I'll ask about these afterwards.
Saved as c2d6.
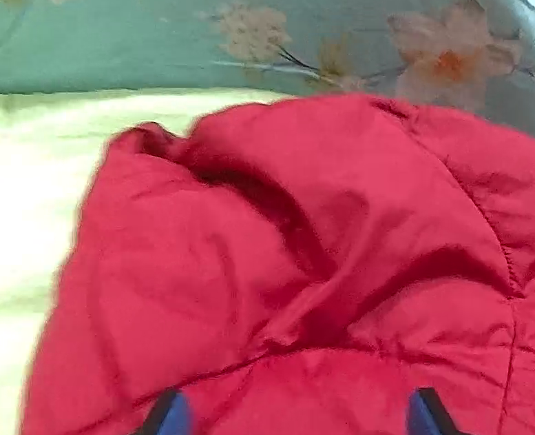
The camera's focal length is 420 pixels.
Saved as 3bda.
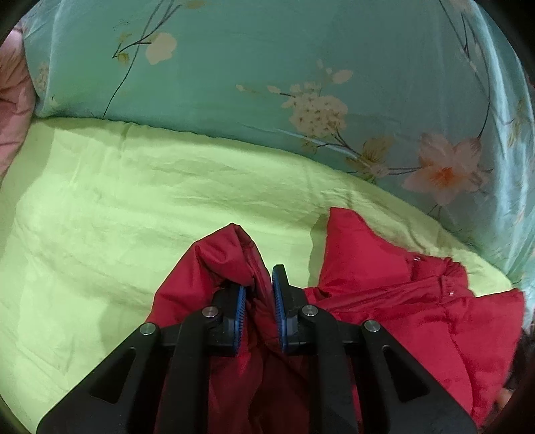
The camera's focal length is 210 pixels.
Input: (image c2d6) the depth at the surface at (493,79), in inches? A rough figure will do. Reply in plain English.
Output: I'd say 12 inches.
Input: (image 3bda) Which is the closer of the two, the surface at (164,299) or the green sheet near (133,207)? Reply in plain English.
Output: Looks like the surface at (164,299).
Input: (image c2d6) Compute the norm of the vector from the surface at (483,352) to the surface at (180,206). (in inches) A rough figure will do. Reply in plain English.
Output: I get 5 inches.
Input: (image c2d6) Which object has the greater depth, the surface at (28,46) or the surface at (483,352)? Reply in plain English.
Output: Probably the surface at (28,46).
